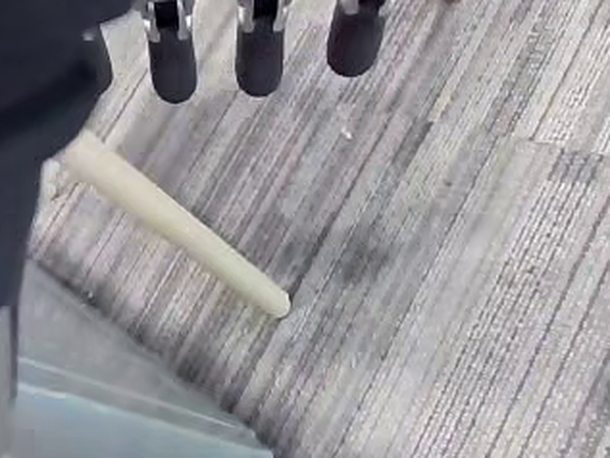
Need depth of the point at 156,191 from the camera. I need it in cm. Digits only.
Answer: 38.4
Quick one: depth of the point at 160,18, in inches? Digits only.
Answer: 6.1
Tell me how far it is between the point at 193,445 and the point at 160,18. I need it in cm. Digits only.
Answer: 30.9
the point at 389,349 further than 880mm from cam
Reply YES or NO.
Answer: NO
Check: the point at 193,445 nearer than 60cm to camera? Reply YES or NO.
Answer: YES
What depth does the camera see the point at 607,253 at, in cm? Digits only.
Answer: 47.7
